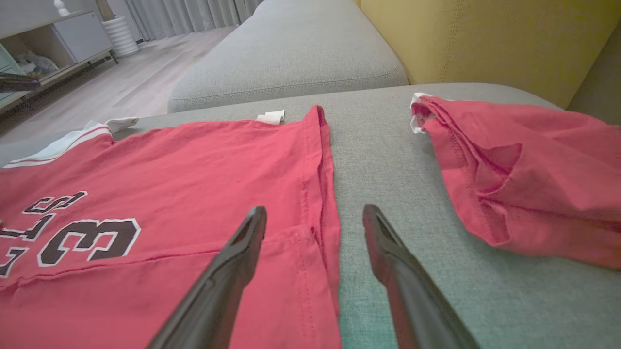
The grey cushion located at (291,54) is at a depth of 54 cm.
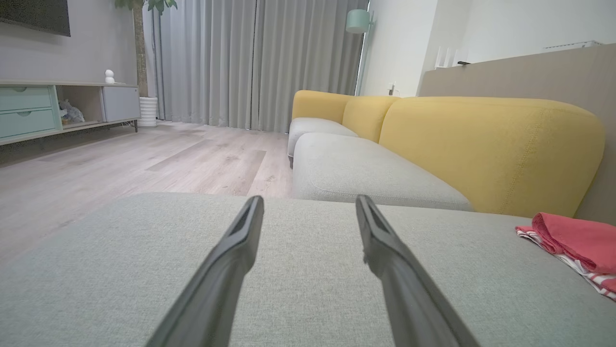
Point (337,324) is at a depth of 22 cm.
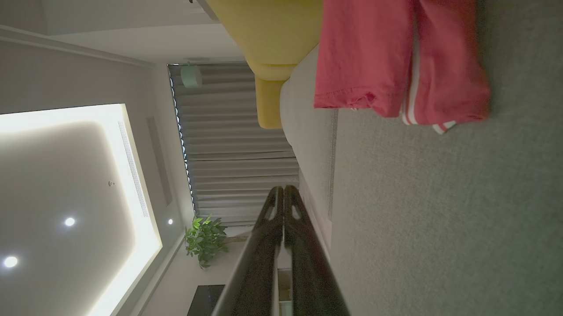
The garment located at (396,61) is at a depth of 14 cm.
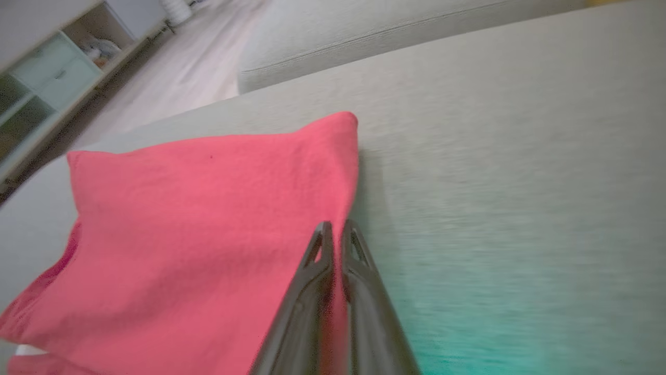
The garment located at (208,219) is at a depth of 13 cm.
